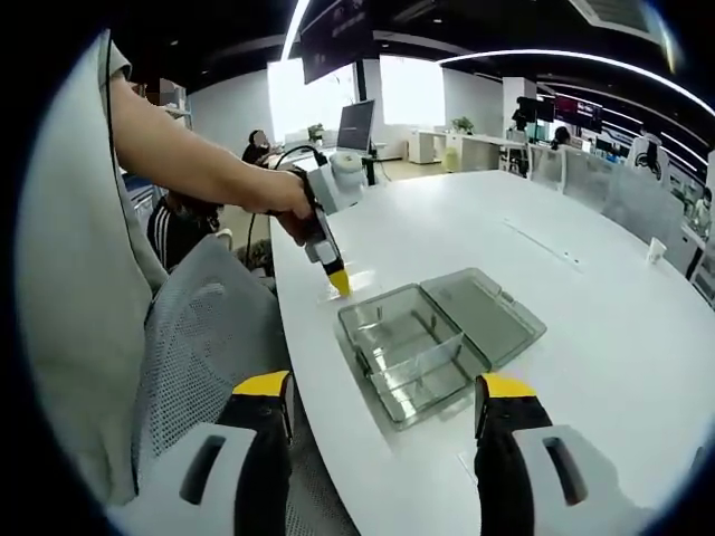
farther from lens, the spot at pixel <489, 94> or the spot at pixel <389, 469>: spot at pixel <489, 94>
measured depth of the spot at pixel <365, 296> (cm): 38
true distance the spot at pixel <400, 94> to the spot at pixel <365, 296> (cm): 480
